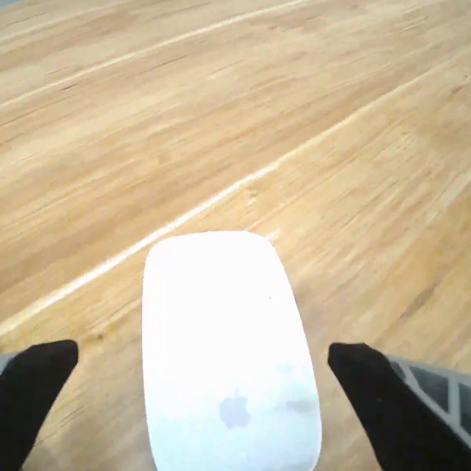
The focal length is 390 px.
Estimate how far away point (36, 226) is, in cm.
20.5
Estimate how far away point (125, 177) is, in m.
0.229
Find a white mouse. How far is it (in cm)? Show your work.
Position in the image: (233, 419)
Edge pixels: (143, 377), (310, 360)
Size in pixels = sqrt((310 - 143)^2 + (377 - 360)^2) = 168 px
Physical size ≈ 5.7 cm
Distance from the camera = focal length * physical size / size in pixels = 390 * 5.7 / 168 = 13.2 cm
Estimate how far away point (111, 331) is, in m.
0.162
